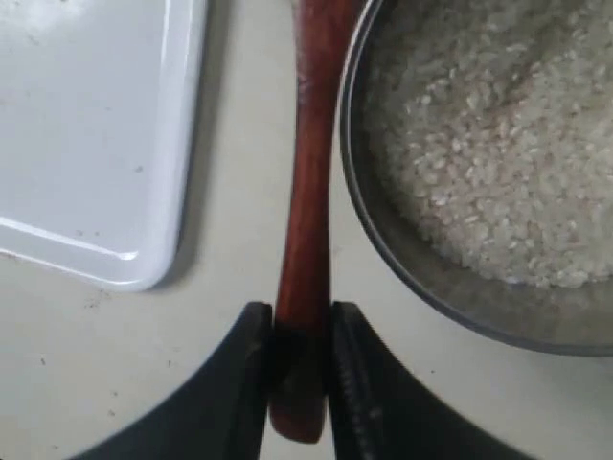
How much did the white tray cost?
Can't tell from the photo.
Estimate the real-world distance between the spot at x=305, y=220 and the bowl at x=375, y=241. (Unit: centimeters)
5.1 centimeters.
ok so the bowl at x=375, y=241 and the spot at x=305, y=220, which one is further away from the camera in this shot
The bowl.
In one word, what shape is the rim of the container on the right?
Round
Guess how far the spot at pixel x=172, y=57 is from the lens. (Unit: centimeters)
20.1 centimeters.
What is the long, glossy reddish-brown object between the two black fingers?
It looks like the handle of a utensil.
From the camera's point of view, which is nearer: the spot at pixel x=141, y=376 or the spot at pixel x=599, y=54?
The spot at pixel x=599, y=54.
